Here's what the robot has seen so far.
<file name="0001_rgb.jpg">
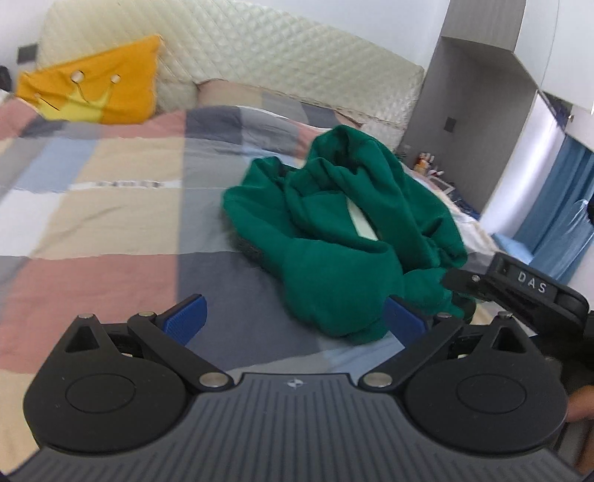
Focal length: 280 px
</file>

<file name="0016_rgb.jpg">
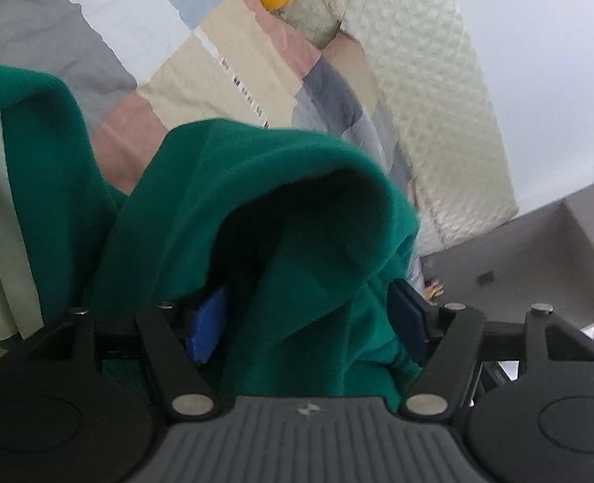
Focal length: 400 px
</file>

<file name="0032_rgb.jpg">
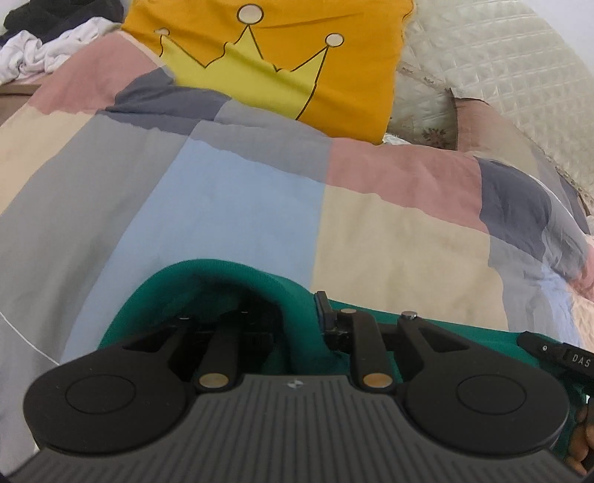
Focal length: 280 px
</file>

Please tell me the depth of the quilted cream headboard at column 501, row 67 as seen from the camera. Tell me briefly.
Roughly 42.4 cm.
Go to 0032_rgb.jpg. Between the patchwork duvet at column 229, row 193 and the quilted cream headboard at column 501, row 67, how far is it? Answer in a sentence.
That's roughly 65.6 cm.
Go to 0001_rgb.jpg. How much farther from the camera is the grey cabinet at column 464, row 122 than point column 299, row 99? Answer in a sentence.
Depth difference is 28.1 cm.
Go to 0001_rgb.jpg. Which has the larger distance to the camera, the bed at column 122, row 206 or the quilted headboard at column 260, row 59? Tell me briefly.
Farther: the quilted headboard
